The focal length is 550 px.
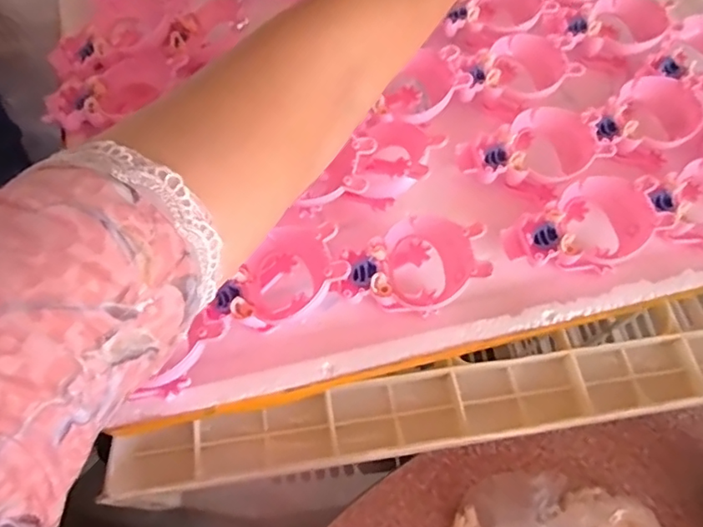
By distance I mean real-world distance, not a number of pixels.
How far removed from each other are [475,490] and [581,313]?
0.159m

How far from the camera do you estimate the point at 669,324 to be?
1.292 ft

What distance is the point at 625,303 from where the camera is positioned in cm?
35.8

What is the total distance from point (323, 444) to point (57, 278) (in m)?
0.237

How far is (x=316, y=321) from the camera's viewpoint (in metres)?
0.350

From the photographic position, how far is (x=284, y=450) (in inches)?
13.77

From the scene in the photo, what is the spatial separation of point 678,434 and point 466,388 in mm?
212

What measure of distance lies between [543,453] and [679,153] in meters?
0.252

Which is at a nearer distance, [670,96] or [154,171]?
[154,171]

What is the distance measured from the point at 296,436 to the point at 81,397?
21.2cm

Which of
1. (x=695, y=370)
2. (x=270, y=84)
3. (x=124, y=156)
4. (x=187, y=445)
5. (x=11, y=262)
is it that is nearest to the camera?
(x=11, y=262)

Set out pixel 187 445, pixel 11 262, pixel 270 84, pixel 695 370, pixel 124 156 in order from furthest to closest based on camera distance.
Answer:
1. pixel 695 370
2. pixel 187 445
3. pixel 270 84
4. pixel 124 156
5. pixel 11 262

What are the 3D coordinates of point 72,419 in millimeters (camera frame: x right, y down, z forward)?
(-82, 46, 162)

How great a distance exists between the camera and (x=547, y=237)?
0.366 metres

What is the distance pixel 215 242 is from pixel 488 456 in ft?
1.043

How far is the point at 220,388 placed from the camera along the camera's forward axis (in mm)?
314

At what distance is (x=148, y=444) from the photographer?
34.0 cm

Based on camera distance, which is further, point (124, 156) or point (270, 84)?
point (270, 84)

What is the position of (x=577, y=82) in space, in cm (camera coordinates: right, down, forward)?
(19.1, -15.3, 46.6)

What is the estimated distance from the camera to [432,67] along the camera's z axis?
0.409 m

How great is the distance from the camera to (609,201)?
0.372m

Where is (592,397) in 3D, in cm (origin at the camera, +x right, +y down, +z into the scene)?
(16.3, 9.1, 37.3)

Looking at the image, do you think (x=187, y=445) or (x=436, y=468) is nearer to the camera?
(x=187, y=445)
